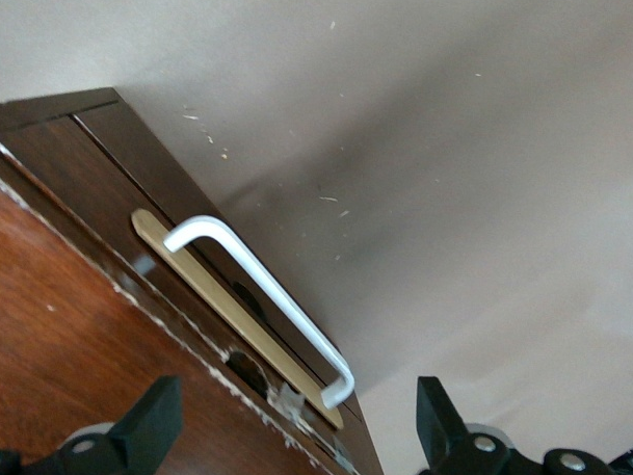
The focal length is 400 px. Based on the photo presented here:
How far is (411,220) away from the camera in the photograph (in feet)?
1.373

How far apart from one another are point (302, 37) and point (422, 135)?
0.141 metres

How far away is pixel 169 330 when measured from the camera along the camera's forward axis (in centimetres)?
18.2

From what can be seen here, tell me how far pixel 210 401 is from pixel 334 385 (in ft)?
0.356

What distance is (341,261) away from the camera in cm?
42.3

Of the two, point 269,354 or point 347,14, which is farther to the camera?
point 347,14

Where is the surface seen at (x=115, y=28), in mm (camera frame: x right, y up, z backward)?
(-154, 160, -311)

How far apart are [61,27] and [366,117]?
0.251m

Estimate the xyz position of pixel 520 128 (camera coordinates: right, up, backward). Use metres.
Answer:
(0.205, 0.110, -0.399)

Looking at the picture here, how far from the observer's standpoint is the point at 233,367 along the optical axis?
20.9 cm

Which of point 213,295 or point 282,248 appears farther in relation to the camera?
point 282,248

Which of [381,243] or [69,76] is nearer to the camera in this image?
[69,76]

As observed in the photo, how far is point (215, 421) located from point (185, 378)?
0.031 meters

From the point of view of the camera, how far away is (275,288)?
0.240 metres

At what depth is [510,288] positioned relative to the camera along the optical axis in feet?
1.562

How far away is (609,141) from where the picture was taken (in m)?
0.422

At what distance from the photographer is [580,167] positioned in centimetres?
42.9

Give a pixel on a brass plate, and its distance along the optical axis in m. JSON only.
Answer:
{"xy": [212, 288], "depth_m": 0.238}

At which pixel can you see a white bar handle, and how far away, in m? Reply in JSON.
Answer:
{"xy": [271, 285], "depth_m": 0.239}
